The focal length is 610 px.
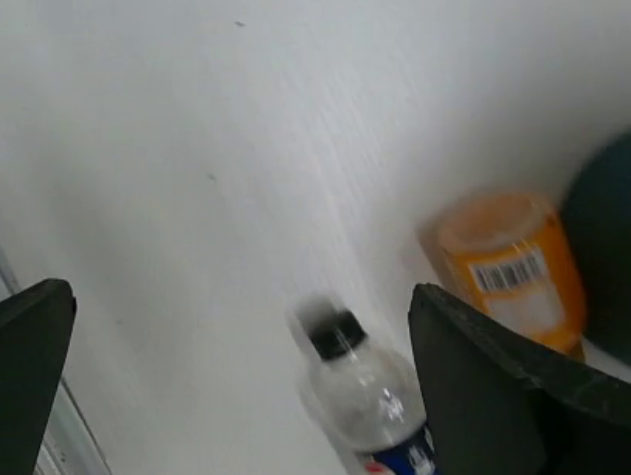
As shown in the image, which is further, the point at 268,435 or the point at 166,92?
the point at 268,435

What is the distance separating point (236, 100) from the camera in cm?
36.5

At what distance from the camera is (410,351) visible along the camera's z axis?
0.401 m

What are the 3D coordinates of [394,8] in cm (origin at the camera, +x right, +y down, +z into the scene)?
(4.8, -13.9, 37.3)

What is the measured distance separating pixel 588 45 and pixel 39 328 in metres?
0.380

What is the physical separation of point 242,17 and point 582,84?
0.713 feet

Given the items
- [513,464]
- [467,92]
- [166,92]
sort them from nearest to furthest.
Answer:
[513,464] → [166,92] → [467,92]

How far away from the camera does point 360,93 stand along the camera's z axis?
0.376 meters

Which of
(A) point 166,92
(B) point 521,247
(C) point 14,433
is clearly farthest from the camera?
(A) point 166,92

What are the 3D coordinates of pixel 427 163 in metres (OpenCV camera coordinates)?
(0.069, -0.046, 0.388)

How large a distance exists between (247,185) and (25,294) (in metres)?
0.252

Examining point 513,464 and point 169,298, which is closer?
point 513,464

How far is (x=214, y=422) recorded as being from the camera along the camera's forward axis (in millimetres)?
387

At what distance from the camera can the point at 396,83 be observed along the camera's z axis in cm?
37.9

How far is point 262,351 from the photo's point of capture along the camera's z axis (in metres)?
0.386

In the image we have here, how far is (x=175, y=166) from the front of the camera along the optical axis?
36.5 cm

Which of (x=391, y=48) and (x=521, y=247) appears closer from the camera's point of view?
(x=521, y=247)

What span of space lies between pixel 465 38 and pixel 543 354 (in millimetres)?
319

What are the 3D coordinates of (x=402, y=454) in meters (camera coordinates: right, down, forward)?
(0.048, 0.121, 0.347)

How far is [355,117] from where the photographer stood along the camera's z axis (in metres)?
0.378

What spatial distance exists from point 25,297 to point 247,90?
0.263m

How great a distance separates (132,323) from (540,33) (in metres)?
0.311

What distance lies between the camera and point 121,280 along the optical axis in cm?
36.8
